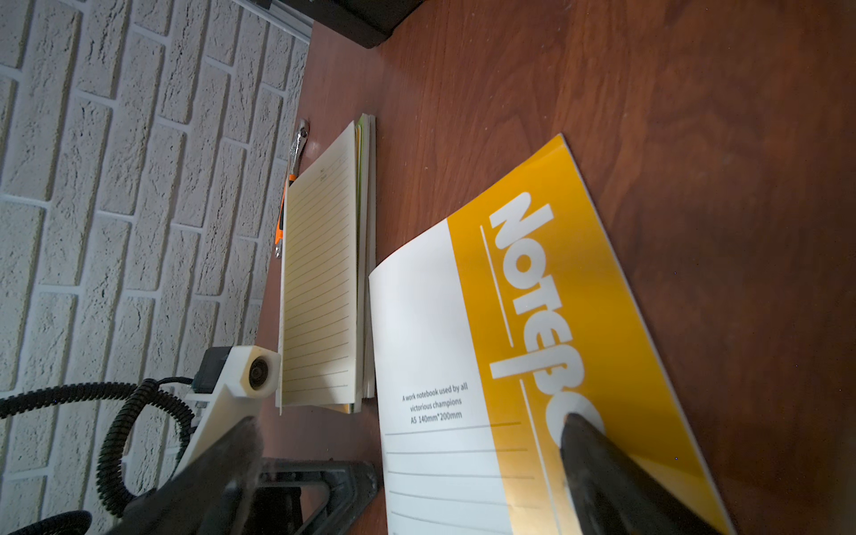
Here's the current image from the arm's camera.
Looking at the image, is the lined page at (319, 278) situated on the gripper's left or right?
[A] left [B] right
=> [A]
The lined page at (319, 278): still ahead of the fingertips after they advance 20 centimetres in the direction they face?
[A] No [B] Yes
=> [A]
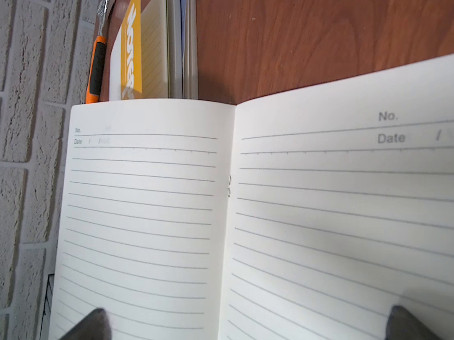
Looking at the image, is the pages at (295, 223) situated on the gripper's left or right?
[A] left [B] right
=> [B]
The pages at (295, 223): still ahead of the fingertips after they advance 2 centimetres in the direction they face?
[A] No [B] Yes
=> [B]
